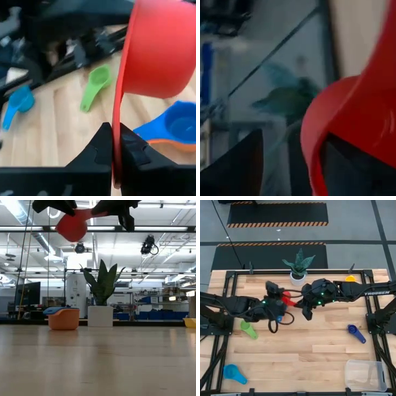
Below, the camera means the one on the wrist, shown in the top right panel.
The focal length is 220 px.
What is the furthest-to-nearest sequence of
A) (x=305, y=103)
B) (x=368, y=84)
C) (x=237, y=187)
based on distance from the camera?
1. (x=305, y=103)
2. (x=368, y=84)
3. (x=237, y=187)

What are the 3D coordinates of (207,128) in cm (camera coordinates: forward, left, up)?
(196.9, 84.2, -28.8)

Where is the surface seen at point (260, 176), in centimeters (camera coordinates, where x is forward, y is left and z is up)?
(9.1, 1.6, -3.3)

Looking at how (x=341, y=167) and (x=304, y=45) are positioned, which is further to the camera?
(x=304, y=45)

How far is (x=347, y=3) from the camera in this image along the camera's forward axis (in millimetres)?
572

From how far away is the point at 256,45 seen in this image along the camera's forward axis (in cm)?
346.3

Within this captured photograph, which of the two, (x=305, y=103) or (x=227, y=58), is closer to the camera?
(x=305, y=103)

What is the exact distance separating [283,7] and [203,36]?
4.208 feet

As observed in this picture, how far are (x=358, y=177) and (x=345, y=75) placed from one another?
0.503 m

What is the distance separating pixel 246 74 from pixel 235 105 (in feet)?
1.730

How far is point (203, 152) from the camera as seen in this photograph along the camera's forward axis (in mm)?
1916

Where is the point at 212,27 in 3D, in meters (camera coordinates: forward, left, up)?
(3.218, 1.291, 1.064)

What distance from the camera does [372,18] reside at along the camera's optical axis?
0.496 meters

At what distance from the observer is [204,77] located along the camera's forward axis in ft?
10.519

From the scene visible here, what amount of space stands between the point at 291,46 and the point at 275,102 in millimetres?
2264

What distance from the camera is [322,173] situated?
99 mm

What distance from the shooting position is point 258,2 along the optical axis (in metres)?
3.557

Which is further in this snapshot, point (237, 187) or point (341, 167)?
point (341, 167)

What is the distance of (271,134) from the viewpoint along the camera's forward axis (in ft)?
8.785

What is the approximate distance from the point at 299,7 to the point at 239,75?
143.8 centimetres

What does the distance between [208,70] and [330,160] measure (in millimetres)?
3463

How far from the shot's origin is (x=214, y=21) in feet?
10.600

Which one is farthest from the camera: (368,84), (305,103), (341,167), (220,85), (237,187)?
(220,85)
